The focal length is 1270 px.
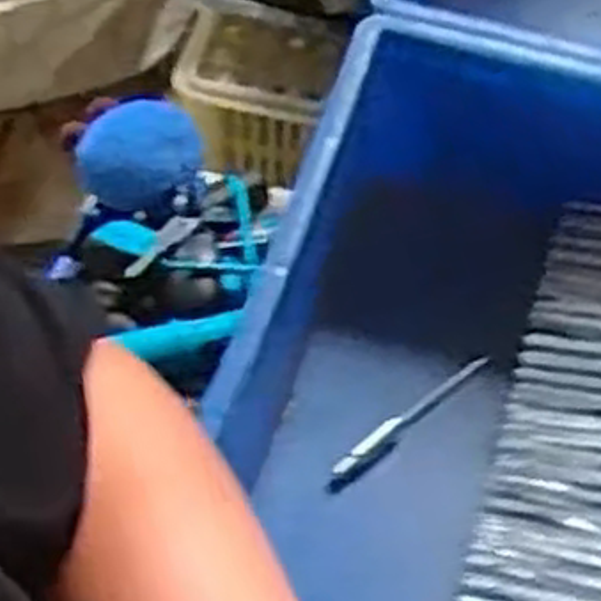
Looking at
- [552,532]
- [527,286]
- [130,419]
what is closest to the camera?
[130,419]

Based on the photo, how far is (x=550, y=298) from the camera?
2.521ft

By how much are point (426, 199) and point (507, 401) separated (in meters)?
0.134

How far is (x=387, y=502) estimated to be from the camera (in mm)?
727

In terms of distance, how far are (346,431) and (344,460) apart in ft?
0.060

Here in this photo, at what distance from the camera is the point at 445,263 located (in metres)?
0.782

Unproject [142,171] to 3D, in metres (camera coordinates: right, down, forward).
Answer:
(-0.100, -0.082, 0.796)

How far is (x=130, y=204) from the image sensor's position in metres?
0.803

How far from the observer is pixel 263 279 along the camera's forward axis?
2.120 ft

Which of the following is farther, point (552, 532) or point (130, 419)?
point (552, 532)

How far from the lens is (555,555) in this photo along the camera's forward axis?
0.681 metres

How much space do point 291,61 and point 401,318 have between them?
24.9 centimetres

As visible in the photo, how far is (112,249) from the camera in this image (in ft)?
2.488

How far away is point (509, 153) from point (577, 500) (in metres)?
0.214

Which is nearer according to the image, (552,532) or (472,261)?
(552,532)

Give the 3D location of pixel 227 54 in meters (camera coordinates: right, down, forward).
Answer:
(-0.054, -0.183, 0.934)

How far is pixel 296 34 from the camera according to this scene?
3.016ft

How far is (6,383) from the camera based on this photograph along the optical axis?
34.4 cm

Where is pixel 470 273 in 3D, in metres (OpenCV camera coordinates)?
(0.104, -0.017, 0.779)

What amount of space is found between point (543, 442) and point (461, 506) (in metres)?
0.059

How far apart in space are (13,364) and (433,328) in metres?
0.455

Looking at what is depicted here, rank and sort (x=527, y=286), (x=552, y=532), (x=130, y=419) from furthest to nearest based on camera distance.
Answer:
1. (x=527, y=286)
2. (x=552, y=532)
3. (x=130, y=419)

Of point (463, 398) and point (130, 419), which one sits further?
point (463, 398)
